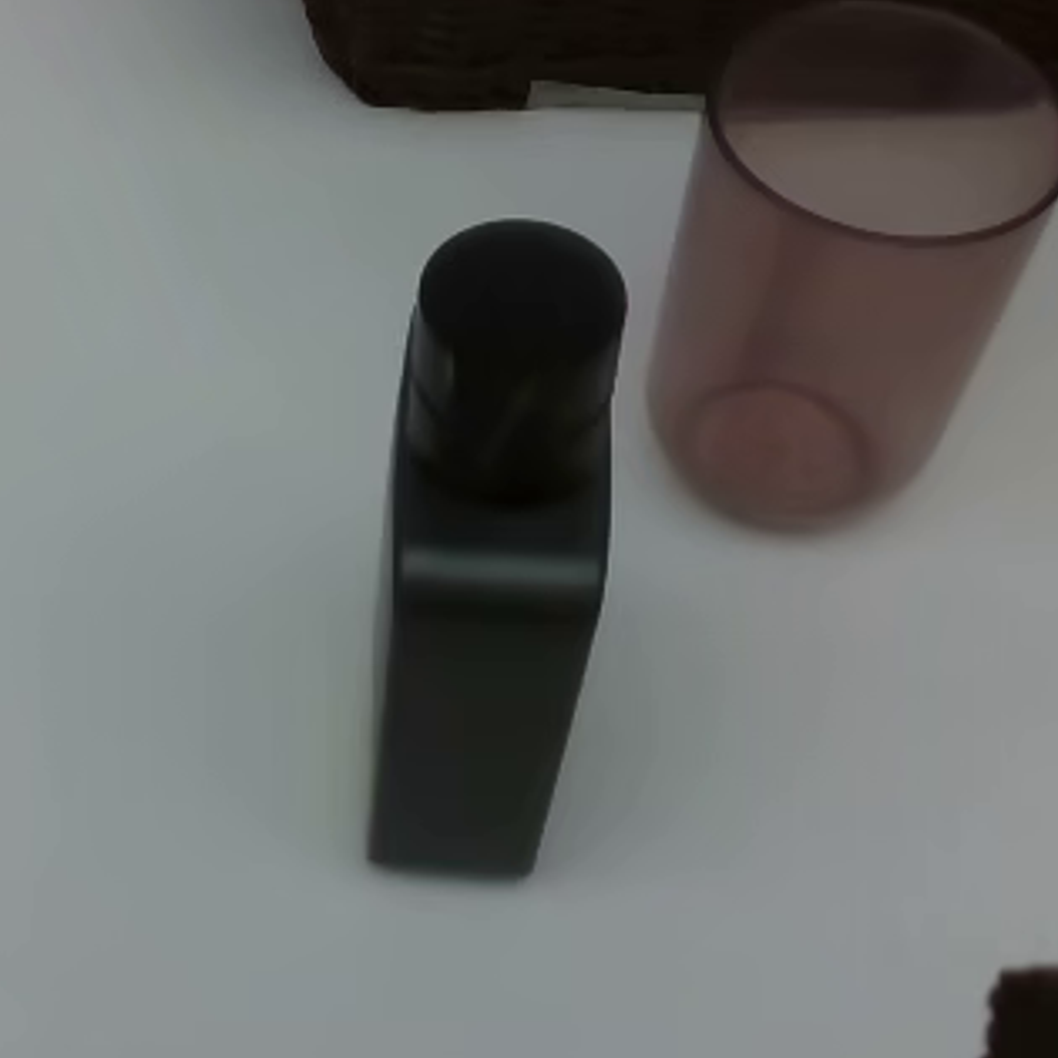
Measured point to point, the dark pump bottle at x=488, y=572 and the mauve cup at x=851, y=270 are 10.2 cm apart.
The longest measurement of the mauve cup at x=851, y=270 is around 10.7 cm.
In reality, the mauve cup at x=851, y=270 is 6.1 cm wide.
